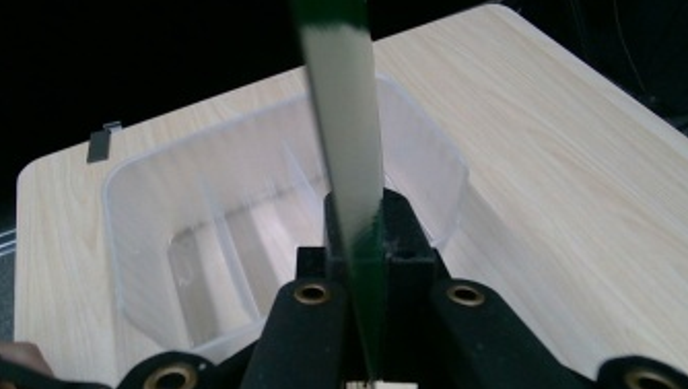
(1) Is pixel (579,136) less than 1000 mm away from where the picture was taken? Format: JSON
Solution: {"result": true}
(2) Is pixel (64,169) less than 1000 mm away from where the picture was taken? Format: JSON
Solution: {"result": true}
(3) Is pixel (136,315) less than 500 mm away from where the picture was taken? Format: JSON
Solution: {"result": true}
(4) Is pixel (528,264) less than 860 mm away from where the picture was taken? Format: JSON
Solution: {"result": true}
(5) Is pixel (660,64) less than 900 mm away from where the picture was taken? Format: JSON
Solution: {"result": false}
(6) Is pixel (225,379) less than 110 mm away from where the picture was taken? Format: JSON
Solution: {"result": true}
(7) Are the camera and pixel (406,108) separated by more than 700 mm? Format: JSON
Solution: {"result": false}
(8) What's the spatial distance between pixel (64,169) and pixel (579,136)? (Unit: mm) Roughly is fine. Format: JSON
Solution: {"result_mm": 514}
